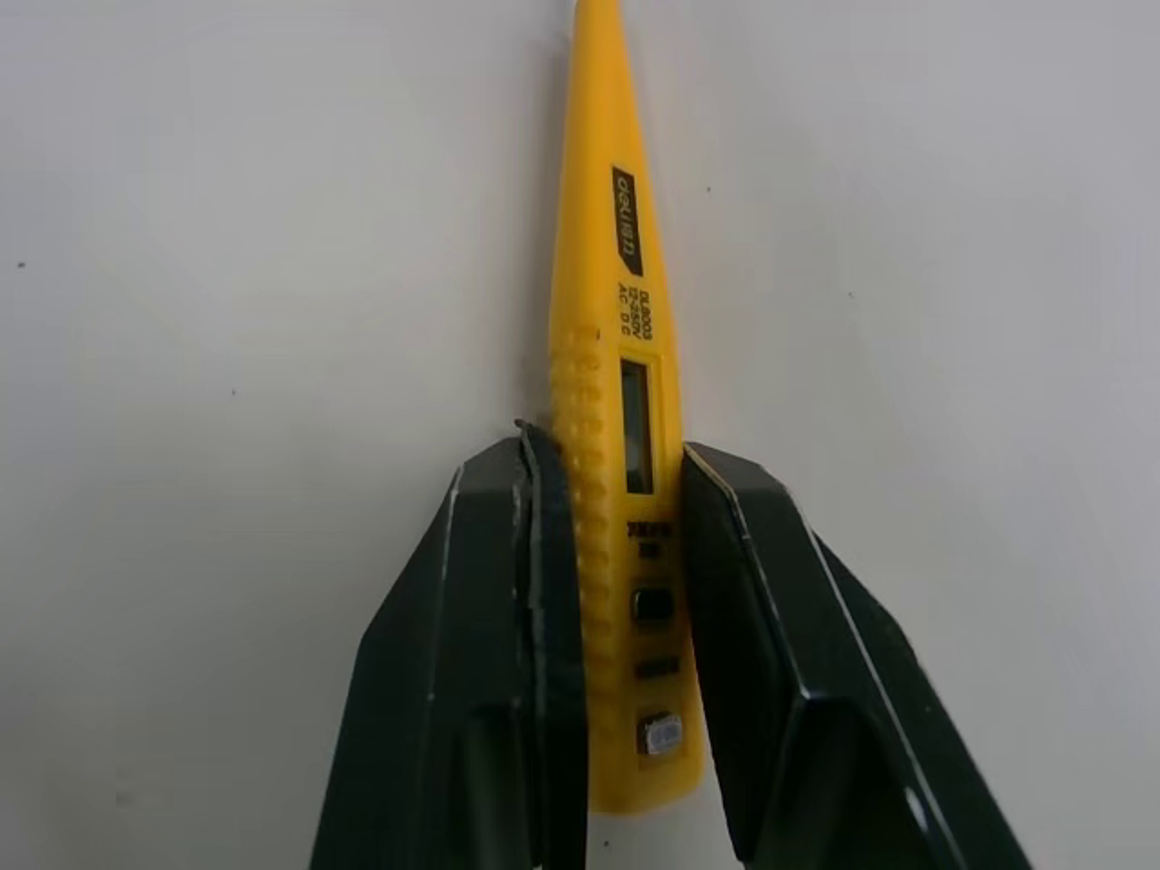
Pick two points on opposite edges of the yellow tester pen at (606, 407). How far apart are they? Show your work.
True size ≈ 1.7 cm
Endpoints: (552, 411), (680, 402)
Size in the image = √((680 − 552)² + (411 − 402)²) = 128 px
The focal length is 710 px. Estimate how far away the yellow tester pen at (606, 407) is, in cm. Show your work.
Depth = focal length × true size ÷ size in the image = 710 × 1.7 ÷ 128 = 9.4 cm
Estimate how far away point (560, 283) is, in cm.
9.7
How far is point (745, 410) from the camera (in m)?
0.094
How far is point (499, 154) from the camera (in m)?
0.106
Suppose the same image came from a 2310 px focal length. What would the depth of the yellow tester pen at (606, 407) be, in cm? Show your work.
Depth = focal length × true size ÷ size in the image = 2310 × 1.7 ÷ 128 = 30.7 cm
